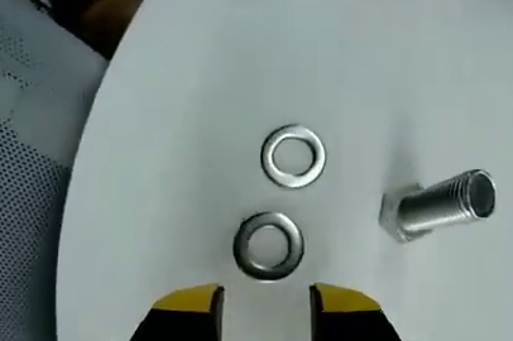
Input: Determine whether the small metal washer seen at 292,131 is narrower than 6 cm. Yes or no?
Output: yes
